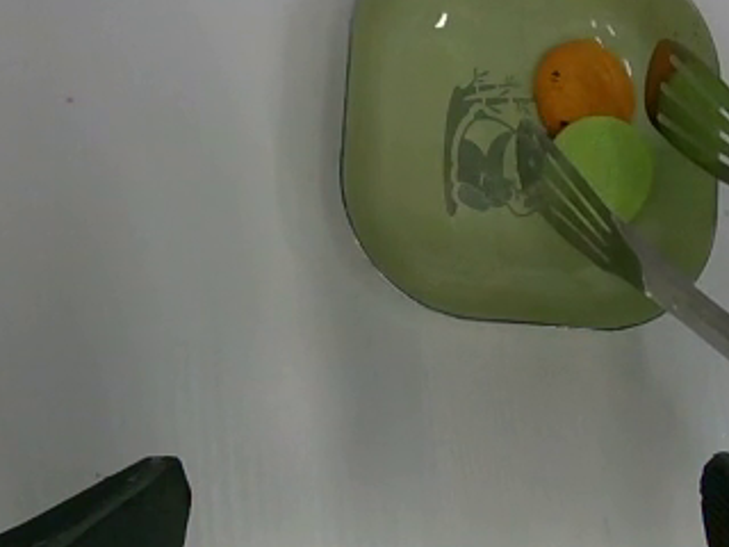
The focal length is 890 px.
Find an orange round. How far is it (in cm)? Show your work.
Position in the image: (584, 83)
Edge pixels: (533, 94), (627, 74)
Size in pixels = √((627 − 533)² + (94 − 74)²) = 96 px
Real size ≈ 3.9 cm
Depth = focal length × real size / size in pixels = 890 × 3.9 / 96 = 36.2 cm
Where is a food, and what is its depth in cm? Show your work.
Position in the image: (609, 151)
Edge pixels: (576, 121), (647, 192)
Size in pixels = √((647 − 576)² + (192 − 121)²) = 100 px
Real size ≈ 3.8 cm
Depth = focal length × real size / size in pixels = 890 × 3.8 / 100 = 33.8 cm
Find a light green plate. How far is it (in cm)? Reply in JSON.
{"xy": [468, 3], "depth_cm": 33.3}
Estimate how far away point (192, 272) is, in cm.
30.8
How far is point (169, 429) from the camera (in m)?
0.304
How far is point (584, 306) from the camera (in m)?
0.326
